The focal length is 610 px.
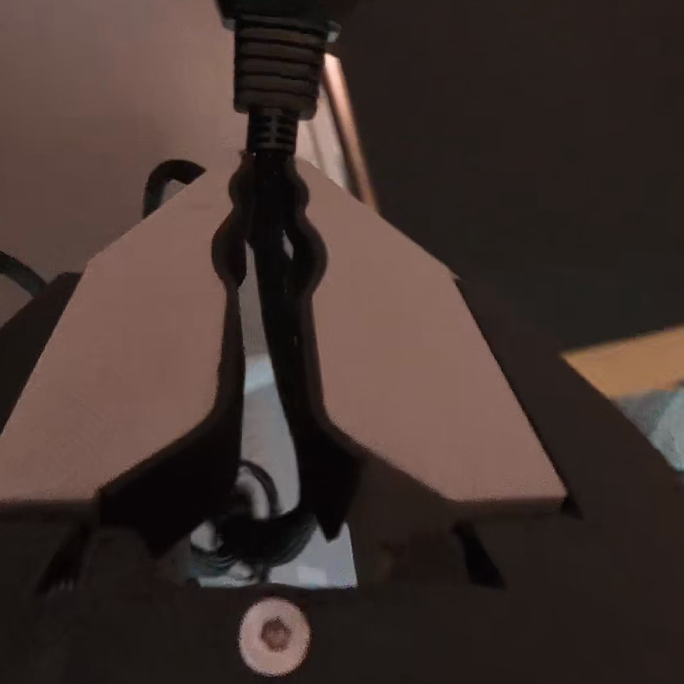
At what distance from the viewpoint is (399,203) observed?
439mm

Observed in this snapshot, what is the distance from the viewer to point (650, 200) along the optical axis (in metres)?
0.432

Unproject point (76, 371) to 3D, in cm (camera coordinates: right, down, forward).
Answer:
(-3.5, 0.3, 7.7)

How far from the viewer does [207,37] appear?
458mm

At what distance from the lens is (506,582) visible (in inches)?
2.58

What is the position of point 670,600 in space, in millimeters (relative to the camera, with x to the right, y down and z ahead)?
(29, 22, 66)

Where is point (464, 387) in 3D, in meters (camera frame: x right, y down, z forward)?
(0.015, 0.004, 0.082)

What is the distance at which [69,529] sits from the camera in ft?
0.209

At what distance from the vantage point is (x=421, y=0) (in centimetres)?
39.8

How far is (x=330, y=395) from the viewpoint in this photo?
0.259 feet

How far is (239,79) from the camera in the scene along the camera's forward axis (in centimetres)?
13.0

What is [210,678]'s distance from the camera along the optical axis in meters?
0.053
